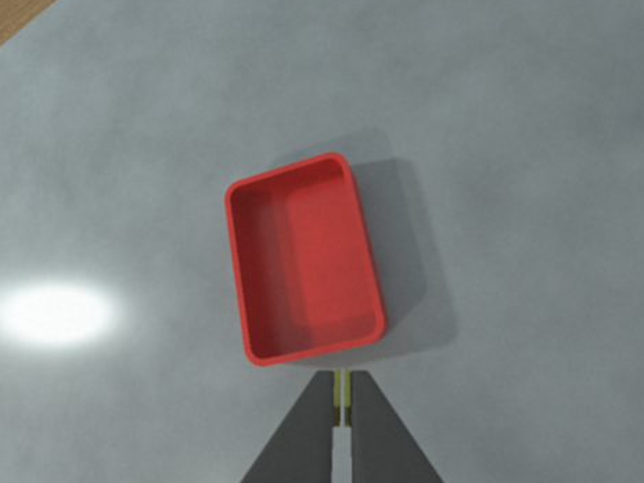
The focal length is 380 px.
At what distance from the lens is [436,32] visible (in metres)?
0.25

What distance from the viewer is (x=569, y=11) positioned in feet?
0.74

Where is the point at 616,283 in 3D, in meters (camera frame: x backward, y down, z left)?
(-0.185, 0.022, -0.154)

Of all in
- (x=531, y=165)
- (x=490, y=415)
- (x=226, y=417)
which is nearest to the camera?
(x=490, y=415)

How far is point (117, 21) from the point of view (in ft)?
1.12

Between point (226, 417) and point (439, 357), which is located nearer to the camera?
point (439, 357)

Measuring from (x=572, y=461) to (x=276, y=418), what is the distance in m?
0.16

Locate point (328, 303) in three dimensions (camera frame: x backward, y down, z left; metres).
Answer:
(-0.226, 0.038, -0.005)

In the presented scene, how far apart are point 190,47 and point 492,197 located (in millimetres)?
256

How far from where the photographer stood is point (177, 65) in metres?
0.31

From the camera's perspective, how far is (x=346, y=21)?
272 mm

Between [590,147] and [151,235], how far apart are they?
0.940ft

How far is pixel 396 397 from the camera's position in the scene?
206 mm

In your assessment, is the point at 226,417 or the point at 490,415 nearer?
the point at 490,415

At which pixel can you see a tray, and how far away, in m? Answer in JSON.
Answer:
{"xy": [303, 262], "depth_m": 0.237}

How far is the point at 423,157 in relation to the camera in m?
0.23

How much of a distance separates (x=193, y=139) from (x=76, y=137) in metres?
0.11

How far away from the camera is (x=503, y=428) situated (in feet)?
0.61
